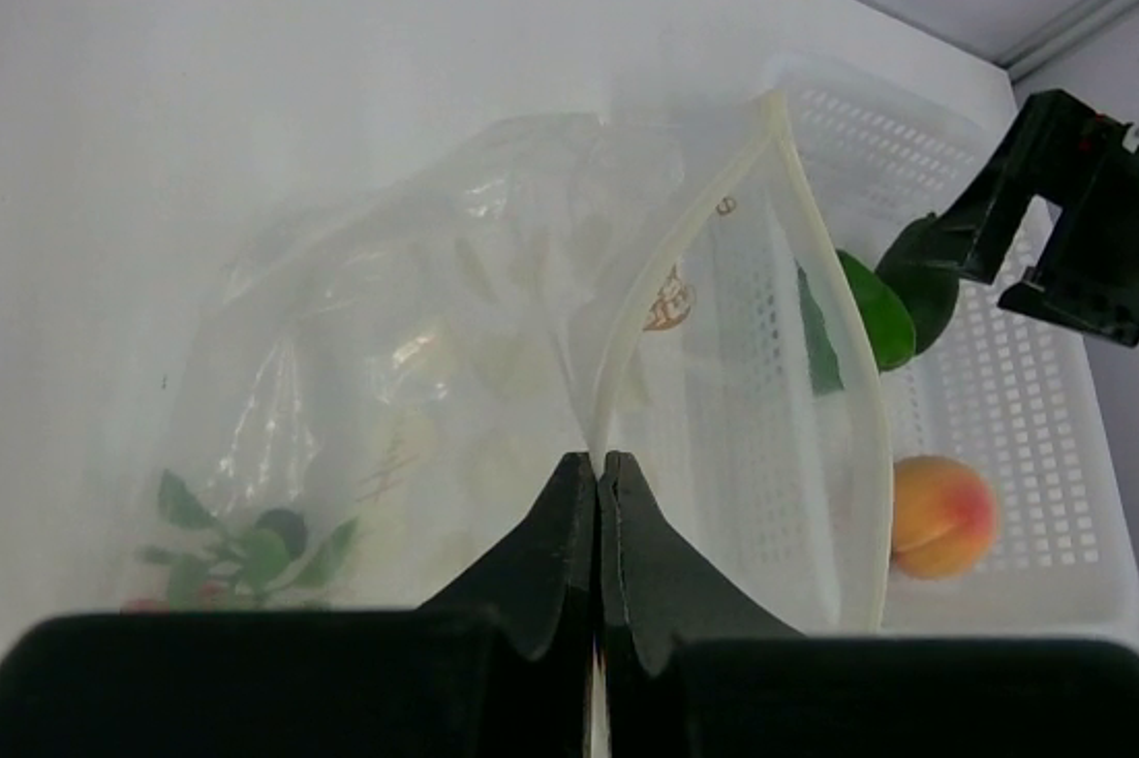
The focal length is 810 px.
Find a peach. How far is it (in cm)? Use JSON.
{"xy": [943, 529], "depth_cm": 47.7}
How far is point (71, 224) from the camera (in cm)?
35.4
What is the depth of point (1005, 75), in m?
0.838
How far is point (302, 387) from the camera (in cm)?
37.1
